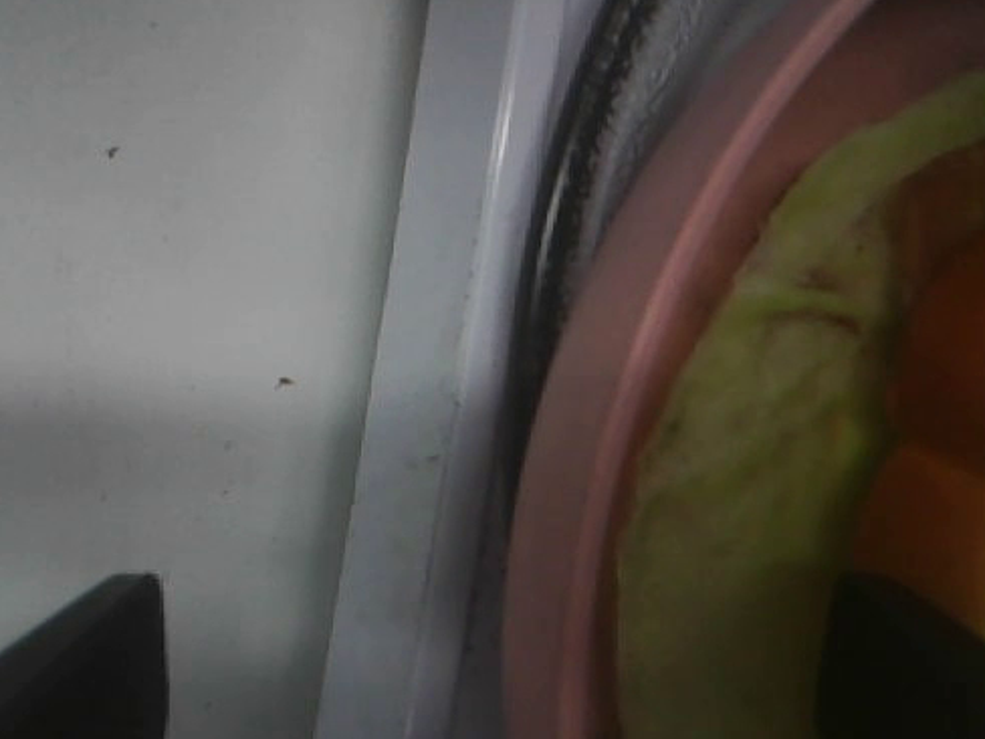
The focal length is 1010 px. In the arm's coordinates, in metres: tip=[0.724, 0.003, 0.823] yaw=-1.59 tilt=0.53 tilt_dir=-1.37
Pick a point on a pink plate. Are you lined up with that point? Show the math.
Pink plate: pixel (923, 11)
Spot straight below the gripper: (500, 647)
Gap right in the image ≈ 0.069 m
Gap up in the image ≈ 0.076 m
Image right, in the arm's axes = (cos(yaw), sin(yaw)) = (cos(-1.59), sin(-1.59)) = (-0.019, -1.000)
Image up, in the arm's axes = (-sin(yaw), cos(yaw)) = (1.000, -0.019)
Move = gap right * image right + gap up * image up = 0.069 * (-0.019, -1.000) + 0.076 * (1.000, -0.019) = (0.075, -0.070) m
Target = tip + move = (0.724, 0.003) + (0.075, -0.070) = (0.799, -0.067) m
Length of the move = sqrt(0.075^2 + (-0.070)^2) = 0.103 m
Lined up (within 0.02 m)? 0.103 >= 0.02, so no
